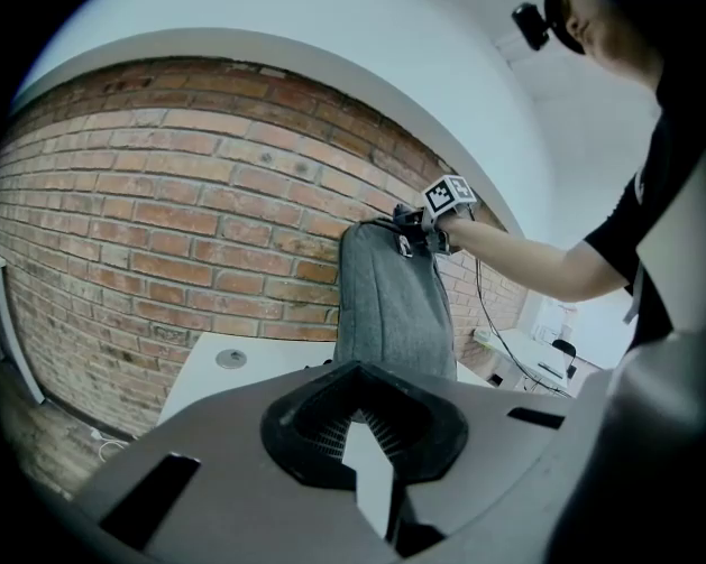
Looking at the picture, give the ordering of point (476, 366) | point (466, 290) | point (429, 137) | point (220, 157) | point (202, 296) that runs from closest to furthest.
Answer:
point (220, 157) < point (202, 296) < point (429, 137) < point (466, 290) < point (476, 366)

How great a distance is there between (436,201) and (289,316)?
436 mm

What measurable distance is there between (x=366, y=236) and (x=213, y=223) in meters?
0.339

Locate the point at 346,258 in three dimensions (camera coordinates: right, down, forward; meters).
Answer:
(-0.013, -0.044, 0.313)

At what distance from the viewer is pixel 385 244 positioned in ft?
1.238

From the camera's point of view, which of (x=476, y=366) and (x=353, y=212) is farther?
(x=476, y=366)

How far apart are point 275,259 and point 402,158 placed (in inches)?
18.26

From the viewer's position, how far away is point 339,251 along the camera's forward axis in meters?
0.334

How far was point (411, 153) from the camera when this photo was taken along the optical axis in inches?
17.24

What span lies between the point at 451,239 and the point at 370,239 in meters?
0.180

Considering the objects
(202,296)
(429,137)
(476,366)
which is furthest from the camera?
(476,366)

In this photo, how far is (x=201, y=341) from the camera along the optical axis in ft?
0.994

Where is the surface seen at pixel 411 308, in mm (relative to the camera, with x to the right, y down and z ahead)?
(104, 48, 291)

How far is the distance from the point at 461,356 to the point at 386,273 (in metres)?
1.006

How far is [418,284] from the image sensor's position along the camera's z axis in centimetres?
34.5

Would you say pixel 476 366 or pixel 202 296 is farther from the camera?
pixel 476 366

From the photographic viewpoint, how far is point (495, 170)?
0.430 meters

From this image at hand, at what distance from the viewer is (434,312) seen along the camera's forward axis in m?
0.314

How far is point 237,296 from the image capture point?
0.356 m

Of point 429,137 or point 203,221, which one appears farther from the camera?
point 429,137

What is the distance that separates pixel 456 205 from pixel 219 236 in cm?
49.8

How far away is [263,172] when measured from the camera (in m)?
0.311

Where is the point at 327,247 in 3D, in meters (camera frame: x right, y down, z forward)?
(-0.065, -0.088, 0.417)
